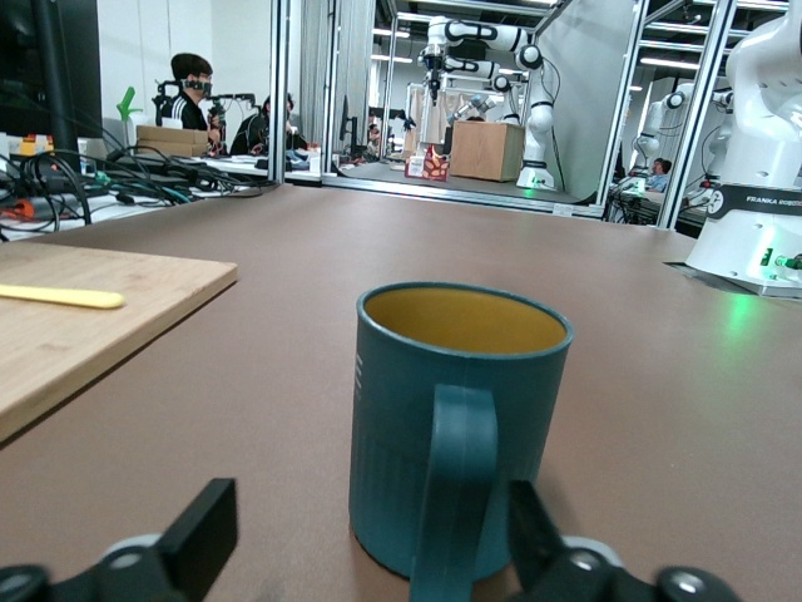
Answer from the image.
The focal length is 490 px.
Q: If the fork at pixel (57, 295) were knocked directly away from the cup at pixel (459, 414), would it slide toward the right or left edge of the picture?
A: left
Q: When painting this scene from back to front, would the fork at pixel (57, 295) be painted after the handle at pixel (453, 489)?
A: no
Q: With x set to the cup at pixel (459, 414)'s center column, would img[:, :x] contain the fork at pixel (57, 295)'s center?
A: yes
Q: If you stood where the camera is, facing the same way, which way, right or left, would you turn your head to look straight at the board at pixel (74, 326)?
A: left
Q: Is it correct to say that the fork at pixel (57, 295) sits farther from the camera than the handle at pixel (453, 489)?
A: yes
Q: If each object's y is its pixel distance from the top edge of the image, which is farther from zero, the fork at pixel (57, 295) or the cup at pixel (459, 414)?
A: the cup
